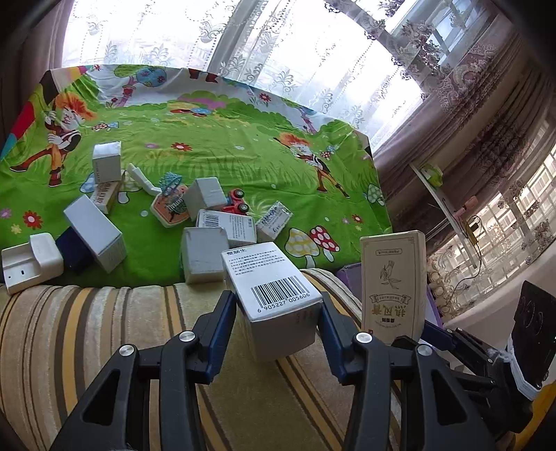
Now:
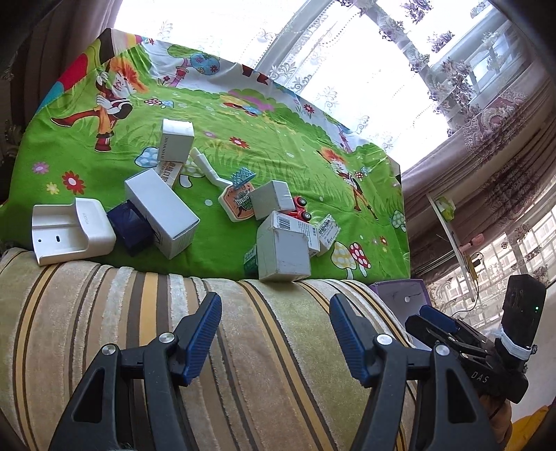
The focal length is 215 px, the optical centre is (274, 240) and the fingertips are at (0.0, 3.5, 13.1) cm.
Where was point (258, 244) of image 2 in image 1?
[181, 246]
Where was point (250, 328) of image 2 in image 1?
[152, 333]
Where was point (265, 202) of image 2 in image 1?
[194, 202]
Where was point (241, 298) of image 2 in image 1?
[155, 303]
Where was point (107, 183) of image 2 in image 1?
[60, 214]
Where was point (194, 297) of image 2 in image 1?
[111, 306]
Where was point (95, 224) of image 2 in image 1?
[46, 253]
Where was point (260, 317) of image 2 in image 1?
[167, 322]
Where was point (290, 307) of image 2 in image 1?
[204, 309]
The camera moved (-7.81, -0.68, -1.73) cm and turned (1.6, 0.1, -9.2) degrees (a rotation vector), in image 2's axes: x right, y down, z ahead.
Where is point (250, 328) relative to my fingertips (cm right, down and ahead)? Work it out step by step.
Same point in image 1: (152, 333)
Lens distortion: too large to triangulate
Estimated depth: about 13.6 cm
Right of the camera: about -1.6 cm
Down from the camera: about 6.0 cm
Offset = (right, down, depth) - fingertips = (-1.6, 6.0, 13.6) - (0.0, 3.5, 13.1) = (-1.6, 2.5, 0.5) cm
Would closing now pinch that exact spot? no
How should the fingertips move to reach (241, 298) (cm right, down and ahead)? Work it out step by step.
Same point in image 1: (155, 303)
Lens distortion: too large to triangulate
Estimated depth: about 16.2 cm
Right of the camera: about -2.5 cm
Down from the camera: about 4.6 cm
Offset = (right, down, depth) - fingertips = (-2.5, 4.6, 16.2) - (0.0, 3.5, 13.1) = (-2.5, 1.1, 3.1) cm
Would closing now pinch that exact spot? no
